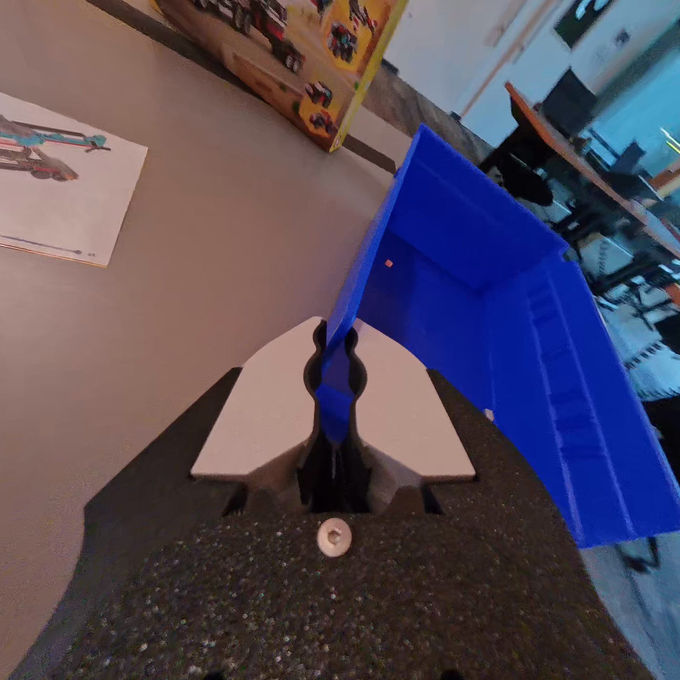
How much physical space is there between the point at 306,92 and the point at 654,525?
0.479m

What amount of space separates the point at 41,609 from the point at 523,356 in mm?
348

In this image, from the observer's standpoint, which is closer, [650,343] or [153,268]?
[153,268]

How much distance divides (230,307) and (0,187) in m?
0.140

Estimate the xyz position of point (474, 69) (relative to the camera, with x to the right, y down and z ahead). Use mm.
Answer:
(1710, -3431, 3620)

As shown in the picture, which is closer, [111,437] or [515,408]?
[111,437]

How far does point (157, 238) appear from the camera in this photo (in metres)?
0.198

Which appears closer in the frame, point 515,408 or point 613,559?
point 515,408

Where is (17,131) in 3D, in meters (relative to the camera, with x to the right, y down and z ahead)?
(-0.209, -0.135, 0.184)

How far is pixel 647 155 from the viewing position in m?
3.852

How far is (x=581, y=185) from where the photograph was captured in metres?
1.854

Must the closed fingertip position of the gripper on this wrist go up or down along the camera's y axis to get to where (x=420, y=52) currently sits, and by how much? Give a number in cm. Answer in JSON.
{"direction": "up", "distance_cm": 348.9}

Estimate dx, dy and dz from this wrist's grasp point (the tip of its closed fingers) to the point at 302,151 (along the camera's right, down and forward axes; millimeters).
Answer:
(-43, -220, 202)

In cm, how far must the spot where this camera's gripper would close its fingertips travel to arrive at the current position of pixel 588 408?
20.7

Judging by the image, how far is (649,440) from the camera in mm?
178

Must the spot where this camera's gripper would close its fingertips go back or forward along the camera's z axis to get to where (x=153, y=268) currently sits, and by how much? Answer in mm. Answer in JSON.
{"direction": "forward", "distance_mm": 42}

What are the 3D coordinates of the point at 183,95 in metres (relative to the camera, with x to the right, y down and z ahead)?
(-0.156, -0.244, 0.285)

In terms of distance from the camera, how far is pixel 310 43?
302 mm

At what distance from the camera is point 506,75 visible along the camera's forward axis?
12.070 ft

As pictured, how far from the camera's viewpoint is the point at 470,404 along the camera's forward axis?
83 millimetres

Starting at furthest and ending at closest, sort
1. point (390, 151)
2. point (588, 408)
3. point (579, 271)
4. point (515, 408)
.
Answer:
point (390, 151) → point (579, 271) → point (515, 408) → point (588, 408)

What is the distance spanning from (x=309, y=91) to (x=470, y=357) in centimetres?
35.5

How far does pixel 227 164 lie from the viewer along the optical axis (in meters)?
0.269

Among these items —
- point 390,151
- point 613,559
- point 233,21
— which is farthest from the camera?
point 613,559

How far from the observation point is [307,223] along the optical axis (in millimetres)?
285

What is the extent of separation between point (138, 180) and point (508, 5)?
5.066 metres

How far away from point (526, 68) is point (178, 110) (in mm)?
5304
